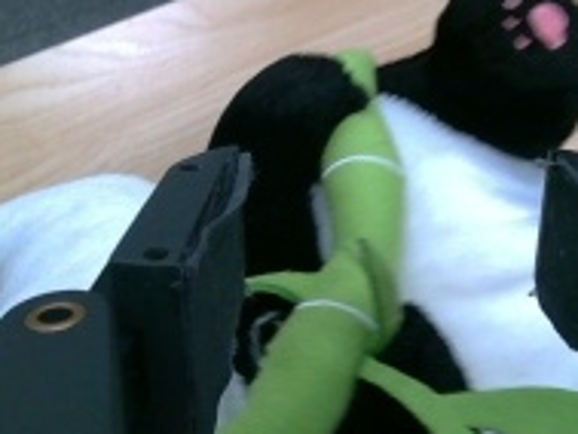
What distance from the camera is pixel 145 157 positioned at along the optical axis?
284 millimetres

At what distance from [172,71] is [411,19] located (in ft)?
0.41

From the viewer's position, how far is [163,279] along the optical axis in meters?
0.07

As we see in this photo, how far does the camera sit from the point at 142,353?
0.08m

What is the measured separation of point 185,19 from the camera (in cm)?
32.5

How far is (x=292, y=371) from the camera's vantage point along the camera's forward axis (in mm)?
123

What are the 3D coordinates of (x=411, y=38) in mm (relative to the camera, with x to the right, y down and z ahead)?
(62, -90, 329)

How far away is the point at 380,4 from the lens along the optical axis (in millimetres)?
339

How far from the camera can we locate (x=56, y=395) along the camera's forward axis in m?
0.06

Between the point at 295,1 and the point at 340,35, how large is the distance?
0.03 meters

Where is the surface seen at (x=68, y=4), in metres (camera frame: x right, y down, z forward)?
(-0.403, -0.392, 1.228)

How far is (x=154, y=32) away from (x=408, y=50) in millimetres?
124

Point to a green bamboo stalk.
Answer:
(337, 313)

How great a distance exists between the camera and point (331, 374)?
12.4cm
